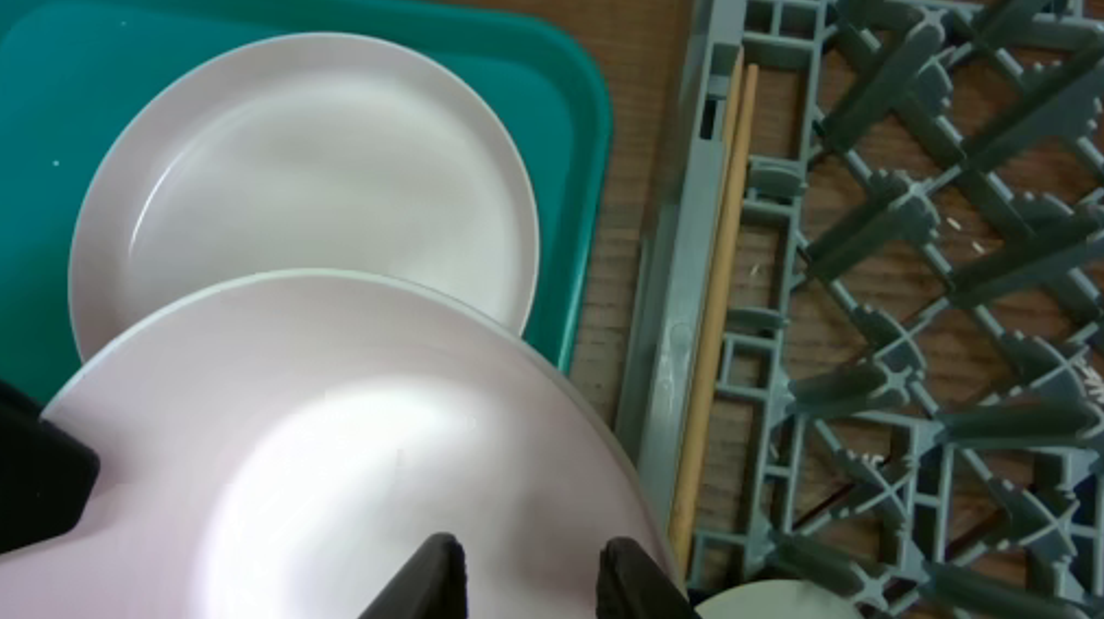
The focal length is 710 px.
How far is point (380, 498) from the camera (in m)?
0.139
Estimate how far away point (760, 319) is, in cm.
25.6
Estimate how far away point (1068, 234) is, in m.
0.194
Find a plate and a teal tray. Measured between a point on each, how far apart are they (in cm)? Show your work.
Plate: at (319, 155), depth ≈ 30.0 cm
Teal tray: at (70, 35), depth ≈ 32.4 cm
Difference in the image plane ≈ 13.7 cm
Depth difference = 32.4 - 30.0 = 2.4 cm
Straight-line distance = √(difference in the image plane² + depth difference²) = √(13.7² + 2.4²) = 13.9 cm
